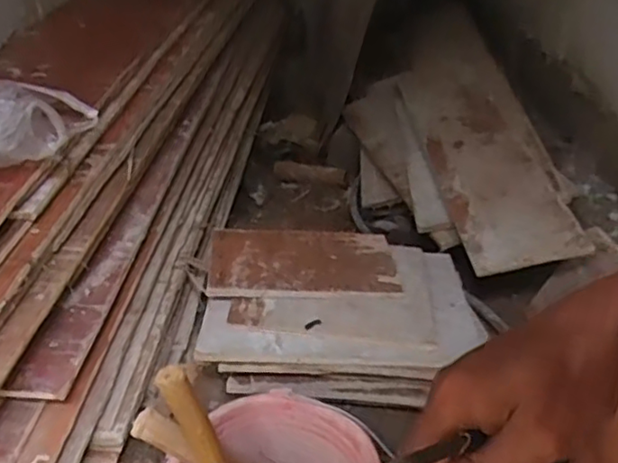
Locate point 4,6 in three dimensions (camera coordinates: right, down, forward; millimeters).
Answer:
(-691, -511, 1427)

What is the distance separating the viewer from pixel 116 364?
3.252 ft

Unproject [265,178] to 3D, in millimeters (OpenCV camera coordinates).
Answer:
(-137, -165, 1967)

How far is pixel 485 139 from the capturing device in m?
1.503

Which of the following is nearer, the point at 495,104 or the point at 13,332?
the point at 13,332

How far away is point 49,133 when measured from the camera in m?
0.889

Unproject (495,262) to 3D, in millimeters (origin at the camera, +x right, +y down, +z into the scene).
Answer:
(341, 57, 1147)

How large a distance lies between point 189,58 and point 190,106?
0.147 m

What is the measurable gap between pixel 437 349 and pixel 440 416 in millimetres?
665

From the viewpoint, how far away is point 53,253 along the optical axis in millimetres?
939

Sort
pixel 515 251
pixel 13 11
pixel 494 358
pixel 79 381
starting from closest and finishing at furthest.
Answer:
pixel 494 358, pixel 79 381, pixel 515 251, pixel 13 11

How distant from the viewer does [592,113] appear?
1343mm

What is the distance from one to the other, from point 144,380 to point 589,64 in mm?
1057

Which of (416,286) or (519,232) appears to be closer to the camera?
(416,286)

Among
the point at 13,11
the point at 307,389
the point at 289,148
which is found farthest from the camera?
the point at 289,148

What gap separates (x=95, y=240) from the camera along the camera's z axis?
1.023 meters

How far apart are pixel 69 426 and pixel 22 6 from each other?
107.0cm

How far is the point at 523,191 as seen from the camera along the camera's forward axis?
1307mm

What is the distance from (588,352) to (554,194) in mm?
1041

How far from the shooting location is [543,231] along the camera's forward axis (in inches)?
46.70

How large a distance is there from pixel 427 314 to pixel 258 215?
880mm

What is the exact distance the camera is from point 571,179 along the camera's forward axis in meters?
1.380

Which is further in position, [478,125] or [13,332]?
[478,125]
